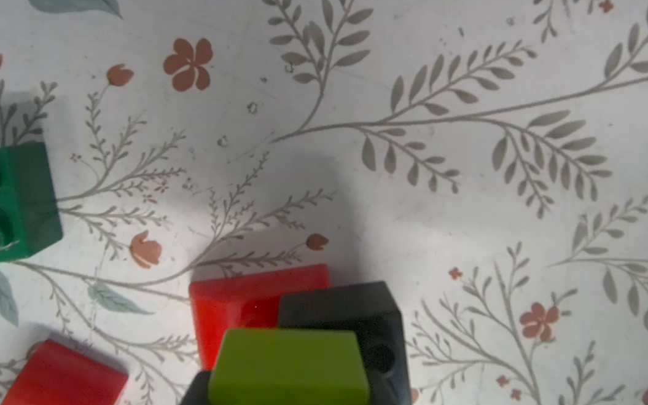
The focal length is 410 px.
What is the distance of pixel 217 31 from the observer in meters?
0.125

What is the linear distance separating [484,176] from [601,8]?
0.061m

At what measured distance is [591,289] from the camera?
0.152 metres

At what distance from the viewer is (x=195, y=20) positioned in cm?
12.3

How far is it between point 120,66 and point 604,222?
0.166 m

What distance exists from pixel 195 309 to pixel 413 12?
112mm

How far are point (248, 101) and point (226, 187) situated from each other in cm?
2.8

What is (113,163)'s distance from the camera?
0.130m

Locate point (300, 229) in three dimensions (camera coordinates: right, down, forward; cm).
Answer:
(-0.9, 0.8, 14.0)

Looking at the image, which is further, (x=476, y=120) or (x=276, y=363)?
(x=476, y=120)

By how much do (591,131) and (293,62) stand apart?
0.099 metres

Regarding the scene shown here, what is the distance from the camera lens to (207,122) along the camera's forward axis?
0.427ft

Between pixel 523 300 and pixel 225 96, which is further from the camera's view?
pixel 523 300

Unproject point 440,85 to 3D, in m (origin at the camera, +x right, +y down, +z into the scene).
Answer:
(0.037, -0.036, 0.134)

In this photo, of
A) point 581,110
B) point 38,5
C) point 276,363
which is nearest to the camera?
point 276,363

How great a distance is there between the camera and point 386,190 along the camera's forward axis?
0.139m

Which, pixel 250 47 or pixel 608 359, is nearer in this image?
pixel 250 47

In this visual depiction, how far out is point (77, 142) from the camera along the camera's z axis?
12.8cm

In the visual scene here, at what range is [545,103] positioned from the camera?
138 mm

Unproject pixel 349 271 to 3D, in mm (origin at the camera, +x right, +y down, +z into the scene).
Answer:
(8, 21, 144)

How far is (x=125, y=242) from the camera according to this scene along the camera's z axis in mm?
136

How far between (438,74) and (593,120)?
52 mm

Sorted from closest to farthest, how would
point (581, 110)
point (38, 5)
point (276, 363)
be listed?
1. point (276, 363)
2. point (38, 5)
3. point (581, 110)
